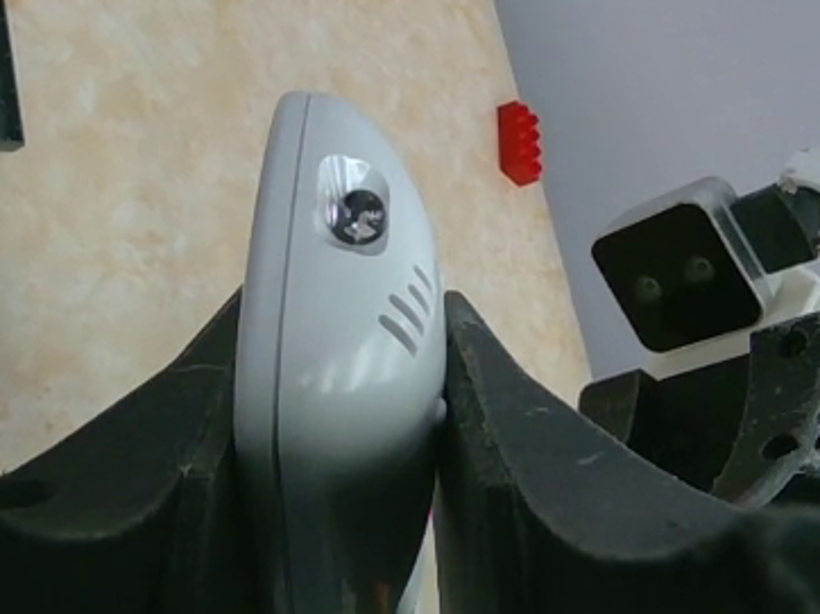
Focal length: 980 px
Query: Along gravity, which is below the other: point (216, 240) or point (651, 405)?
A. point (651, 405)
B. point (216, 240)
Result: B. point (216, 240)
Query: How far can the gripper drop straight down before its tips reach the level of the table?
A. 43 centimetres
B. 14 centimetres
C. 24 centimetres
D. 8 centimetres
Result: C. 24 centimetres
